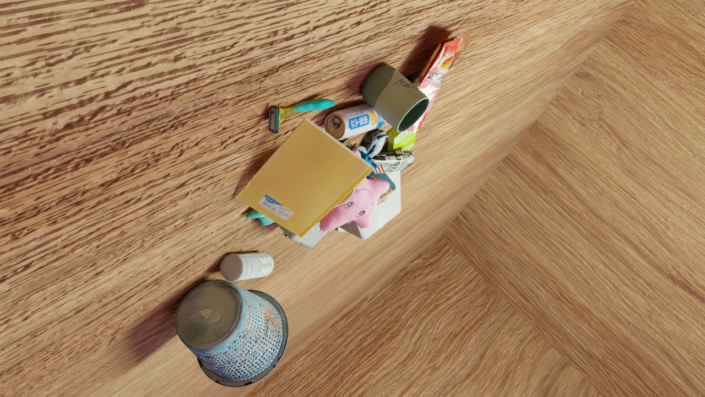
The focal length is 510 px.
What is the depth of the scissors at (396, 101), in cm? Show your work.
Opposite edges: (382, 90), (417, 118)
Real size parallel to the image plane: about 10.0 cm
Size in the image = sqrt((417 - 382)^2 + (118 - 90)^2) = 45 px
Depth = focal length * real size / size in the image = 510 * 10.0 / 45 = 113.3 cm
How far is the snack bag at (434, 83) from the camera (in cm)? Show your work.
Opposite edges: (459, 38), (408, 130)
Real size parallel to the image plane: about 21.8 cm
Size in the image = sqrt((459 - 408)^2 + (130 - 38)^2) = 105 px
Depth = focal length * real size / size in the image = 510 * 21.8 / 105 = 105.9 cm
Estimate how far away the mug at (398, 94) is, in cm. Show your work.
Opposite edges: (368, 75), (418, 119)
Real size parallel to the image plane: about 12.5 cm
Size in the image = sqrt((418 - 368)^2 + (119 - 75)^2) = 67 px
Depth = focal length * real size / size in the image = 510 * 12.5 / 67 = 95.1 cm
